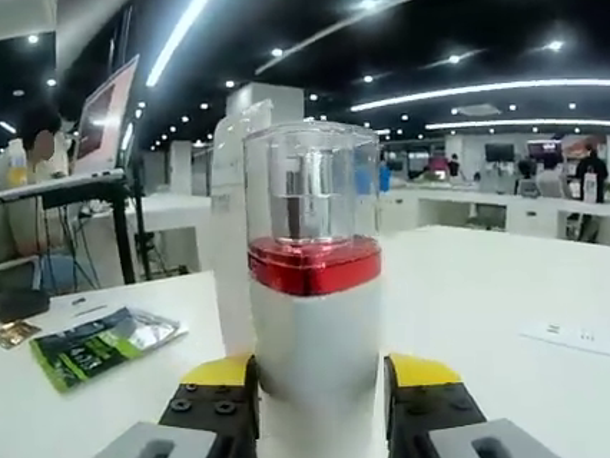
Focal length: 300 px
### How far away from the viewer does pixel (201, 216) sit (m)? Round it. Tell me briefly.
Measured from the camera, pixel (201, 216) is 1.89 meters away.

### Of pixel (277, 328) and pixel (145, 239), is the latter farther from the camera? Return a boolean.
true

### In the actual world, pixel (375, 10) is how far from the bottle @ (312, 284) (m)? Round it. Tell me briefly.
As the crow flies, pixel (375, 10) to the bottle @ (312, 284) is 3.29 meters.

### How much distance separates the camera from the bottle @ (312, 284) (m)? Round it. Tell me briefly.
From the viewpoint of this photo, the bottle @ (312, 284) is 0.08 meters away.

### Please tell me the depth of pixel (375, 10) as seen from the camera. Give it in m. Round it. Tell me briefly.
The distance from the camera to pixel (375, 10) is 2.41 meters.

